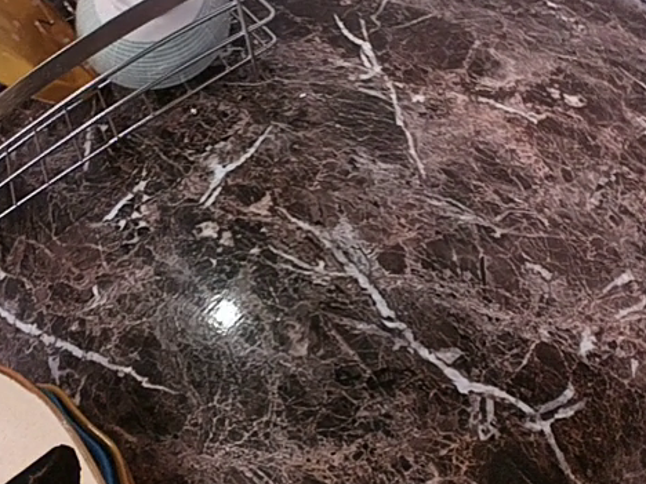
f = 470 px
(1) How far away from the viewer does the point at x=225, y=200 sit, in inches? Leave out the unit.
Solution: 11.3
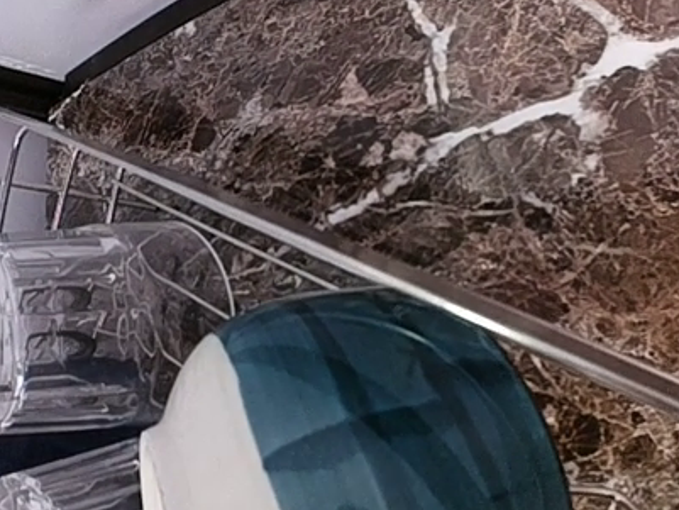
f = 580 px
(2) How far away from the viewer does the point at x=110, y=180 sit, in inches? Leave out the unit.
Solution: 12.4
